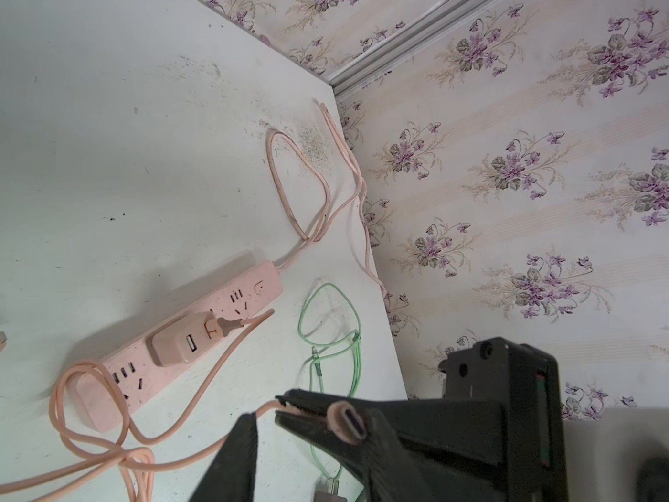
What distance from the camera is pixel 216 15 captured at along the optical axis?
456 millimetres

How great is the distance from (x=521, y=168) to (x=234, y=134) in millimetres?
538

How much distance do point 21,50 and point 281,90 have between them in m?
0.372

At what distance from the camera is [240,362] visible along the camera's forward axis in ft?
1.192

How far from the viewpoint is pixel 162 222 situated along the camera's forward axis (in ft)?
1.039

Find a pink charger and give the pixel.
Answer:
[182,347]

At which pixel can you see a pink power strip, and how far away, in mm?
[255,285], 368 mm

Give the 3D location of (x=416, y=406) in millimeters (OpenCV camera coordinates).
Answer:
(35, 62, 142)

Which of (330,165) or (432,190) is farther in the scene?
(432,190)

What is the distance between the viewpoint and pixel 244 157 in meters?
0.439

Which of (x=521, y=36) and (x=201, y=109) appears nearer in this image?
(x=201, y=109)

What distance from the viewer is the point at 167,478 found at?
0.892 ft

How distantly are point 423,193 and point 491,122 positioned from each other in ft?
0.590

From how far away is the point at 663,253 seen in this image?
55.9 cm

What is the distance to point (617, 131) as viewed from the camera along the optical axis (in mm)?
572

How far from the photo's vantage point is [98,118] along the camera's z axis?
0.931ft

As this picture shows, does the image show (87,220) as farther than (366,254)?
No

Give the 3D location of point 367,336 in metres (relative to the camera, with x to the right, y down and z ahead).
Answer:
(0.059, 0.150, 0.619)

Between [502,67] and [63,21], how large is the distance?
0.693 m

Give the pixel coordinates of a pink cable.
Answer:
(96, 468)
